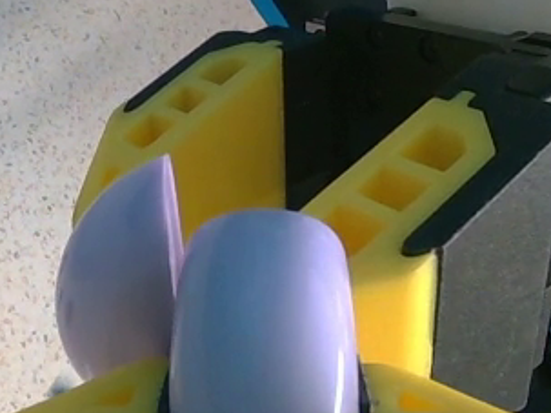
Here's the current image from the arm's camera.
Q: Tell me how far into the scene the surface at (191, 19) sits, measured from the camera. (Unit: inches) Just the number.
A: 21.4
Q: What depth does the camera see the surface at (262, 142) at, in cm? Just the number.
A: 16.4
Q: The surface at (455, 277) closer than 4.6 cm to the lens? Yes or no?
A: No
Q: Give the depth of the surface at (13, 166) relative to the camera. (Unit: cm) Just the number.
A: 34.7
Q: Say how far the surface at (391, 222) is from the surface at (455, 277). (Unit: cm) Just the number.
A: 1.2
